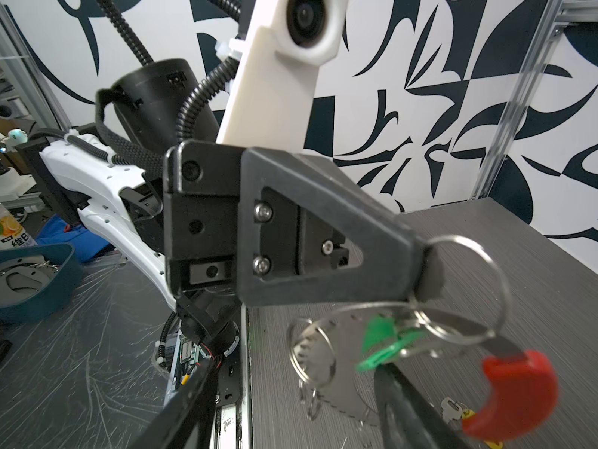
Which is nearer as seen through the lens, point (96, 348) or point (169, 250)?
point (169, 250)

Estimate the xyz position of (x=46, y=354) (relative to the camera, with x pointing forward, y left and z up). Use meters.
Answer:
(0.447, 0.455, -0.220)

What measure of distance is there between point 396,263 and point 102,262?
751mm

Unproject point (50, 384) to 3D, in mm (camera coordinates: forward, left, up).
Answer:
(408, 410, -246)

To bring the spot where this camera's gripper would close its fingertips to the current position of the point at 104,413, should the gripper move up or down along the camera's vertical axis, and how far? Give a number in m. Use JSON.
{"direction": "down", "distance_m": 0.214}

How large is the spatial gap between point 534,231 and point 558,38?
0.398 m

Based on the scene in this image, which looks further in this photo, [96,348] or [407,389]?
[96,348]

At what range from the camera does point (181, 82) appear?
0.543 ft

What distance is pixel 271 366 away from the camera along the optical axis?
1.361 feet

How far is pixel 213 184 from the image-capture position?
0.350 feet

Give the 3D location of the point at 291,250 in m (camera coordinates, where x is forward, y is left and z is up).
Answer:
(0.113, 0.003, -0.011)

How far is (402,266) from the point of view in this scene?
65mm

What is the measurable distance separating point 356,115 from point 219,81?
520 millimetres

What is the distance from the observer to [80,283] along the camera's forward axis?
56.8 cm

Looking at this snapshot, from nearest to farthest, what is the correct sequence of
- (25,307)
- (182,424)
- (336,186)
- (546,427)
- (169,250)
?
(182,424) → (336,186) → (169,250) → (546,427) → (25,307)

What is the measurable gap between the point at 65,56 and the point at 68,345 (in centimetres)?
48.3

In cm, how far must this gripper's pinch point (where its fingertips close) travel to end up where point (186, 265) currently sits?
6.5

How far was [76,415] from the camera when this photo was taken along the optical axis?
0.372 metres

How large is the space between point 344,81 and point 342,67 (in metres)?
0.026

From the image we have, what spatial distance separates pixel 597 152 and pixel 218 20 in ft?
2.563

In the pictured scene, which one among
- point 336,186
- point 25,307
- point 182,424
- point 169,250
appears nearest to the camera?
point 182,424

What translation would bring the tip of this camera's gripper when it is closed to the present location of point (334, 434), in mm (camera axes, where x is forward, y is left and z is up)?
(249, -51, -219)

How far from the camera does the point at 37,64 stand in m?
0.434

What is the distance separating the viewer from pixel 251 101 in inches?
4.74

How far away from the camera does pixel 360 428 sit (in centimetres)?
34.6

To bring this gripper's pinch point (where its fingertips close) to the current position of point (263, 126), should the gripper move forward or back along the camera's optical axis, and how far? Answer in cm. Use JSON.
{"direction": "forward", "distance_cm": 3.6}

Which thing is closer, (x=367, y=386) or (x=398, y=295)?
(x=398, y=295)
